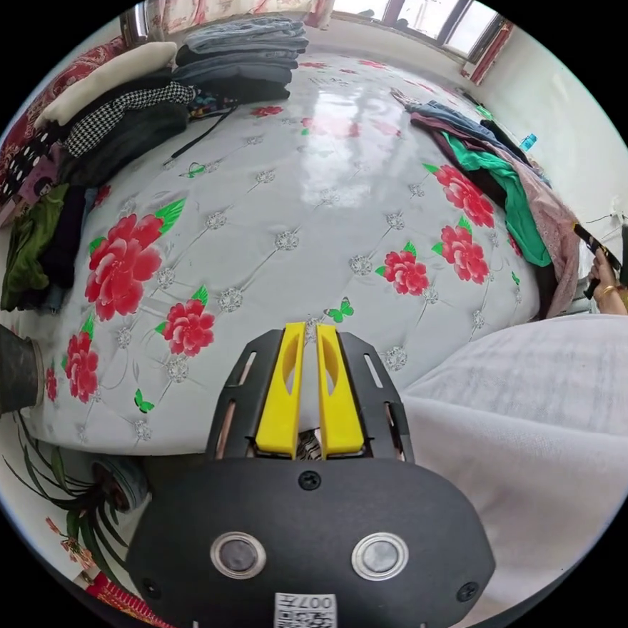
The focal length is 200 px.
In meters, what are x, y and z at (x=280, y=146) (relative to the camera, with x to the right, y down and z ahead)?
(-0.063, -0.317, 0.302)

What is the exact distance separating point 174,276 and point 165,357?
10.8 cm

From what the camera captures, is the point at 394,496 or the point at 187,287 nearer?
the point at 394,496

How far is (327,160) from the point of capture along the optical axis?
0.30 meters

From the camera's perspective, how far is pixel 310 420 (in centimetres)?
21.9

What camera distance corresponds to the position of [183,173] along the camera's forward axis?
0.880 feet

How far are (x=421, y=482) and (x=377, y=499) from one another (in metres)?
0.01

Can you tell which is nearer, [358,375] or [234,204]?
[358,375]

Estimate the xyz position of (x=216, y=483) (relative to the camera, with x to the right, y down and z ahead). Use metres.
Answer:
(-0.028, 0.047, 0.040)

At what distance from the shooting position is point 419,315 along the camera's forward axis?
26.0 centimetres

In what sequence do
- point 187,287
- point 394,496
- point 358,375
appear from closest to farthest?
point 394,496 < point 358,375 < point 187,287

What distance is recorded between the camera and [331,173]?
29.7 centimetres

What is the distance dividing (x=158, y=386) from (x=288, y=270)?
0.23m

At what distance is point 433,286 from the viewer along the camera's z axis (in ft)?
0.90

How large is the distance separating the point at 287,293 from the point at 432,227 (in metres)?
0.28

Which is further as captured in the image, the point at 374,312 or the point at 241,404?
the point at 374,312

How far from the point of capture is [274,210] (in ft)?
0.89

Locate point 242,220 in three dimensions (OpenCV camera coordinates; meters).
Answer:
(-0.102, -0.134, 0.260)

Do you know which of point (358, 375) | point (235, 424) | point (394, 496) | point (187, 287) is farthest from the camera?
point (187, 287)

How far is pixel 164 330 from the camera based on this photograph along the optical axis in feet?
0.71

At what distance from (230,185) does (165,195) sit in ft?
0.41

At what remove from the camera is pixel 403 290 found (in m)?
0.27

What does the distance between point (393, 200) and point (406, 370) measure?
0.27m
